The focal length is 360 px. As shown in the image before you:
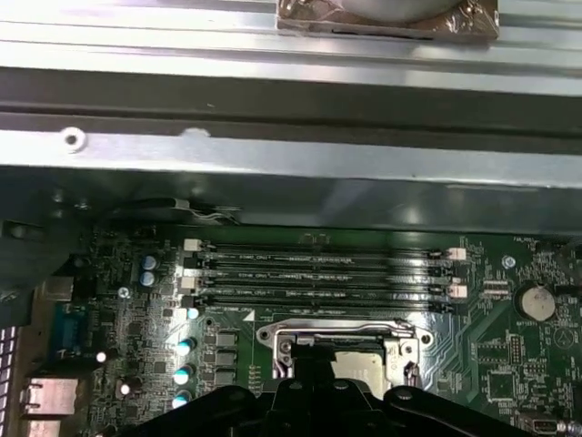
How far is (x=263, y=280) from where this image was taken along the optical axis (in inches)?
8.40

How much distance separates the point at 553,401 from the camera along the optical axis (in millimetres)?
211

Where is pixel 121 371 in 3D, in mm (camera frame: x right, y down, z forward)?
(-97, 85, 205)

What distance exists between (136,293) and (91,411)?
0.069 meters

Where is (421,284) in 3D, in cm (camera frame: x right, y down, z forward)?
(7.9, 3.6, 21.4)

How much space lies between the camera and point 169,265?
0.703 ft

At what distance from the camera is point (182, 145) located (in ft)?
0.223

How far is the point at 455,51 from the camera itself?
0.264 meters

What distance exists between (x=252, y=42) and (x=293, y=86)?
217mm

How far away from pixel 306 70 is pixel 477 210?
6.39 inches

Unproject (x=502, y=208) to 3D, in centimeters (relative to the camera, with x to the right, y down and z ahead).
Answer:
(8.9, -0.6, 14.9)

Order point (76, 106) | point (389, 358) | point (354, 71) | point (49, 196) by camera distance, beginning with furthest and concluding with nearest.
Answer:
point (354, 71)
point (389, 358)
point (49, 196)
point (76, 106)

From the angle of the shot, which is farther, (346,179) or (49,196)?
(49,196)

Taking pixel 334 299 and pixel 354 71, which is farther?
pixel 354 71

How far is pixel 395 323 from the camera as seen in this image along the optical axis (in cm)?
21.2

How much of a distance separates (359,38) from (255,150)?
237mm

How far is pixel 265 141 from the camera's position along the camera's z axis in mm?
68

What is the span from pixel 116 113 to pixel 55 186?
0.091m

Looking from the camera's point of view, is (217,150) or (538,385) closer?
(217,150)

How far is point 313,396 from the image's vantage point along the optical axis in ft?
0.373

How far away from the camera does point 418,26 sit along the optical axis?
0.839ft

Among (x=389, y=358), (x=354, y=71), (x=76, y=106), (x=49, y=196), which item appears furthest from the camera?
(x=354, y=71)

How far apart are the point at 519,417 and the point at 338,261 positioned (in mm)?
140
